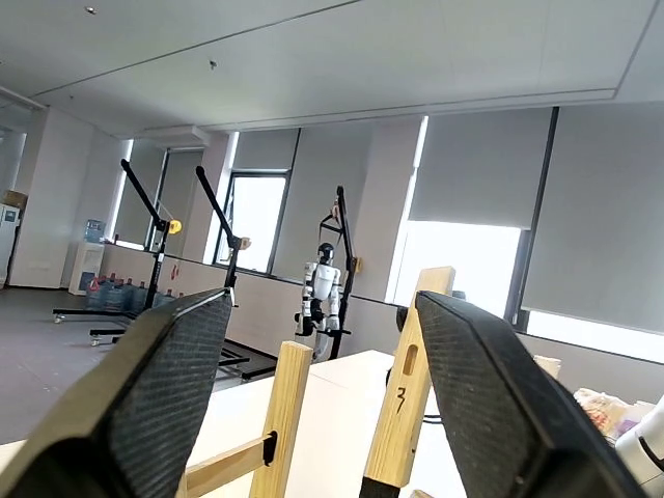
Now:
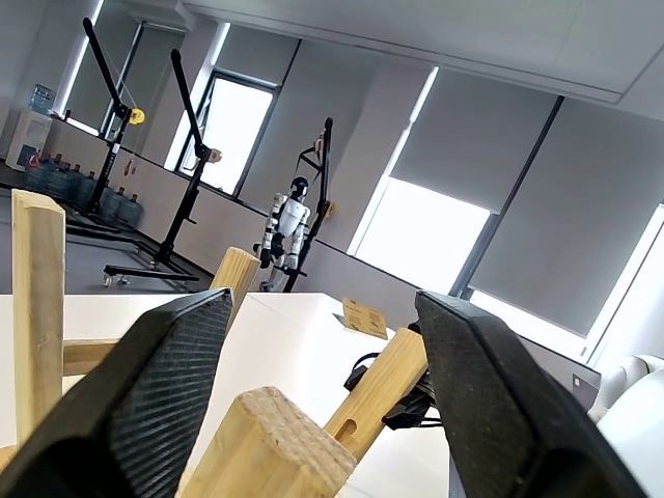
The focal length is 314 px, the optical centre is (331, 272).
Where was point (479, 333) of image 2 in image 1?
on the gripper
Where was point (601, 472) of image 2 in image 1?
on the gripper
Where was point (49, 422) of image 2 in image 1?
on the gripper
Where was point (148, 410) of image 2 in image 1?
on the gripper
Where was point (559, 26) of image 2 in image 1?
[531, 50]
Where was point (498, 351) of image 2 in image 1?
on the gripper
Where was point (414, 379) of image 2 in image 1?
hidden
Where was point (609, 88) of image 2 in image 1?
[600, 87]
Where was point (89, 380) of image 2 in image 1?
on the gripper
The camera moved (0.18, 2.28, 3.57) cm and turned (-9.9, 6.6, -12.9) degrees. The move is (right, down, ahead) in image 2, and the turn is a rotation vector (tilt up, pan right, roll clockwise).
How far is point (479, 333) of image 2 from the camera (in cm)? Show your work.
Match in image 1: it moves with the camera, so can't triangulate
Depth by eye ≈ 6.7 cm
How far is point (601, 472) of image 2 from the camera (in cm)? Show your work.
Match in image 1: it moves with the camera, so can't triangulate
Depth by eye ≈ 4.2 cm
